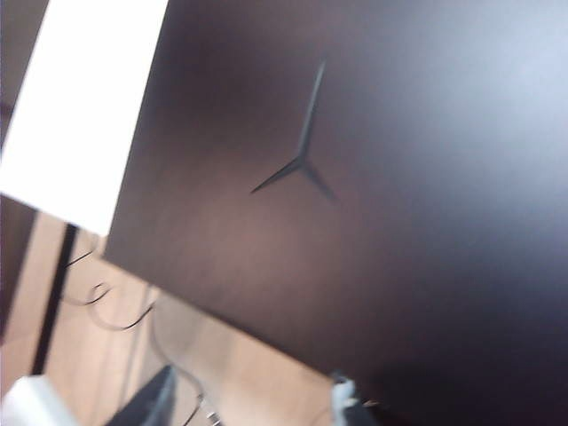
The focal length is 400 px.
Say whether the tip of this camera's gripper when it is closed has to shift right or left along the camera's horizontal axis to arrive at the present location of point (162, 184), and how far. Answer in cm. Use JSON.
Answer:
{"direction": "left", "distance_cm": 8.2}

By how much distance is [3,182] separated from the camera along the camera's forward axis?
59.1cm

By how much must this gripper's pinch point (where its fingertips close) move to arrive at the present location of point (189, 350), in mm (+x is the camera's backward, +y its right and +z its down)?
(-1066, -277, 360)

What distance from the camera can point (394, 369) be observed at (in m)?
0.159

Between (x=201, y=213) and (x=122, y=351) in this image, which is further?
(x=122, y=351)

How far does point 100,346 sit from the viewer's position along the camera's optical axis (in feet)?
4.762

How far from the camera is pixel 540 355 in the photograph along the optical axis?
13.1 centimetres

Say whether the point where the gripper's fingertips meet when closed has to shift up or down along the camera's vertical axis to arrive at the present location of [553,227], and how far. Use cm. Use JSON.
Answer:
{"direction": "up", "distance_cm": 3.2}

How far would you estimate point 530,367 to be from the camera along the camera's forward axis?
0.132m

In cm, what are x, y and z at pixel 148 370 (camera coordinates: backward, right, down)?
(-125.6, -43.5, 49.2)

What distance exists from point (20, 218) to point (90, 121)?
198.5 cm

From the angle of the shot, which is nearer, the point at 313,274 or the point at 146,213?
the point at 313,274

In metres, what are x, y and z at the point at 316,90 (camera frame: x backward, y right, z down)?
(-0.215, 0.015, -0.064)

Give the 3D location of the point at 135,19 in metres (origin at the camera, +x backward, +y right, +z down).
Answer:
(-0.423, -0.160, -0.200)

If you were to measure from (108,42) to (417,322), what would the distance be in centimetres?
45.4

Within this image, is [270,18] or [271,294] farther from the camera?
[270,18]

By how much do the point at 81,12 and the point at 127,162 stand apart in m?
0.331

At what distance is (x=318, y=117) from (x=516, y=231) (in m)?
0.109

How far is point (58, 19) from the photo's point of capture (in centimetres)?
59.0

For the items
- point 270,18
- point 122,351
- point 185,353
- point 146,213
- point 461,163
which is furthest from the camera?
point 122,351

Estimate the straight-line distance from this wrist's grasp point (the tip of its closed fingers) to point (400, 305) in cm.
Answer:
8.6

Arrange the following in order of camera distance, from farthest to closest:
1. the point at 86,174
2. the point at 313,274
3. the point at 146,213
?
the point at 86,174 → the point at 146,213 → the point at 313,274

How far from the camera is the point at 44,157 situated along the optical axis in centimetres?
50.5

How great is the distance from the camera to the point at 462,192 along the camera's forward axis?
0.156 meters

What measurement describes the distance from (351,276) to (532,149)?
8.5cm

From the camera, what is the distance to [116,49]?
43.7 cm

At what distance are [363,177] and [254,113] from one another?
3.58 inches
